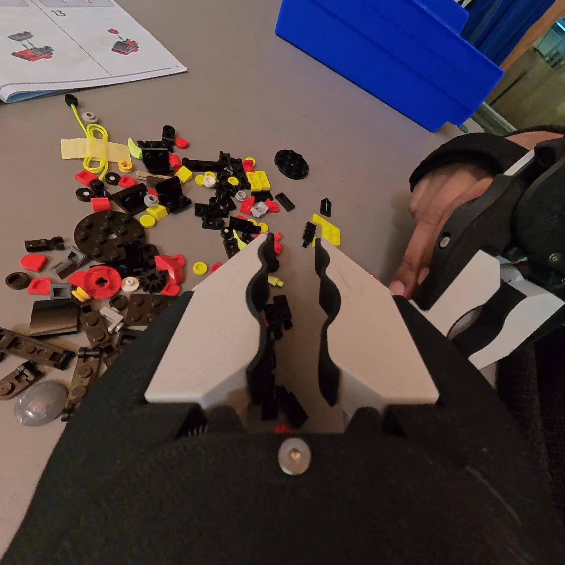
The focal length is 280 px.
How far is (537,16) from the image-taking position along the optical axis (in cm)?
132.8

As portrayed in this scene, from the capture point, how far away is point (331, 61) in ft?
1.120

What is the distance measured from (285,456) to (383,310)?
0.052 metres

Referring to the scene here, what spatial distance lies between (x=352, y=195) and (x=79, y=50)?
9.35 inches

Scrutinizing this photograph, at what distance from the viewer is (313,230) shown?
21.2 centimetres

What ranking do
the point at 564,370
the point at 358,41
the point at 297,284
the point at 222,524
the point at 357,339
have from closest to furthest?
the point at 222,524 → the point at 357,339 → the point at 297,284 → the point at 564,370 → the point at 358,41

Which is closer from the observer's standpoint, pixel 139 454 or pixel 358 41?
pixel 139 454

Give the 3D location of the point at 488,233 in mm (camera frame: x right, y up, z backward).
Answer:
(96, 23, -121)

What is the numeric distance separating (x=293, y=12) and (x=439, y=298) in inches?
14.58

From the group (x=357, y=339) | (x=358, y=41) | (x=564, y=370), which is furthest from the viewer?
(x=358, y=41)

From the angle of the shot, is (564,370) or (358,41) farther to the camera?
(358,41)

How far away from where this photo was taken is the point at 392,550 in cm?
4.2

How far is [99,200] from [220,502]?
16.2cm

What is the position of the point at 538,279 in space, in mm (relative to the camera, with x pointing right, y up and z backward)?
(139, 2, -141)

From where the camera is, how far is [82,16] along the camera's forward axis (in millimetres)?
217

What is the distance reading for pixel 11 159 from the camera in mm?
155

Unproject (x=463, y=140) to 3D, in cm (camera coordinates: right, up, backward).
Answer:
(10.8, 8.5, -15.2)

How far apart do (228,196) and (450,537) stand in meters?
0.195

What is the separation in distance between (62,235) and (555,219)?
237 mm

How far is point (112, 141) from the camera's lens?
18.3 centimetres

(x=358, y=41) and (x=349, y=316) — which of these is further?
(x=358, y=41)

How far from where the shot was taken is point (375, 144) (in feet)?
1.035

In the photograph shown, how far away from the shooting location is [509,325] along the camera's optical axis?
14.6 centimetres
